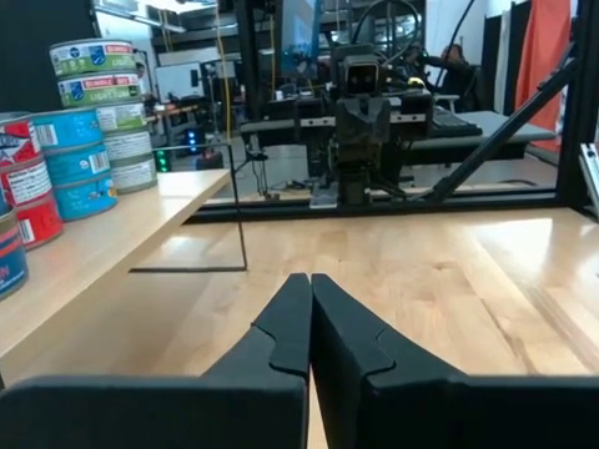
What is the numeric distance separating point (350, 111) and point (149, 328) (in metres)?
0.368

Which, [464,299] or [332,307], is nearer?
[332,307]

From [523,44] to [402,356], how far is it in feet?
17.579

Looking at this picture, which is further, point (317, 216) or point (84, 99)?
point (317, 216)

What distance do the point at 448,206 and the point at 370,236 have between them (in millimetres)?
187

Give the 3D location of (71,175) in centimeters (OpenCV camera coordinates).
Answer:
(-20.5, -4.4, 34.9)

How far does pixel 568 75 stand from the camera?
69.7 centimetres

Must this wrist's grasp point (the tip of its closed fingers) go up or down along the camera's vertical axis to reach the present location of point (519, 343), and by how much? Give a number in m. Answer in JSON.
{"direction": "down", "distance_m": 0.087}

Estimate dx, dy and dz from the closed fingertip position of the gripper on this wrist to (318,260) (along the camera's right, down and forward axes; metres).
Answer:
(0.026, 0.034, 0.503)

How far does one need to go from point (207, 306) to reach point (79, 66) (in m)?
0.293

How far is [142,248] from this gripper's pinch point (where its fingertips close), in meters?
0.223

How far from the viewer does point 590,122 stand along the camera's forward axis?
0.709m

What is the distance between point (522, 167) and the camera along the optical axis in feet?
3.298

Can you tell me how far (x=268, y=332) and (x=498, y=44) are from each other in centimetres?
572.2

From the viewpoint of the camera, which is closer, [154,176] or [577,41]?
[154,176]

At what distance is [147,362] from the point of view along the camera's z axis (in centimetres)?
37.5

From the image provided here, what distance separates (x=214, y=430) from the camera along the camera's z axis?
3.5 cm

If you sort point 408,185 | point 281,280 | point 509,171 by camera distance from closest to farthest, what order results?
point 281,280 < point 408,185 < point 509,171

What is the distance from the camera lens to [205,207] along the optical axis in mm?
851

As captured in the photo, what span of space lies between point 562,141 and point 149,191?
0.708m

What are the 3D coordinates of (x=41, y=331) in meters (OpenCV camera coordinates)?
(-0.131, 0.054, 0.194)

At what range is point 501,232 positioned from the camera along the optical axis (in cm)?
66.0

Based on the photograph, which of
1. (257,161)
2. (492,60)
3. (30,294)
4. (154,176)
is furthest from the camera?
(492,60)

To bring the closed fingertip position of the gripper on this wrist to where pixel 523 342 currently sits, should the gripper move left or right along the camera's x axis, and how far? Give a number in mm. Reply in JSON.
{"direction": "right", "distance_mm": 198}

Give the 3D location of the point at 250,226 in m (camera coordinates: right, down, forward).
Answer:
(-0.098, 0.004, 0.788)

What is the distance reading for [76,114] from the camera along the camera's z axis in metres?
0.345

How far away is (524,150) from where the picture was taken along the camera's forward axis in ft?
3.680
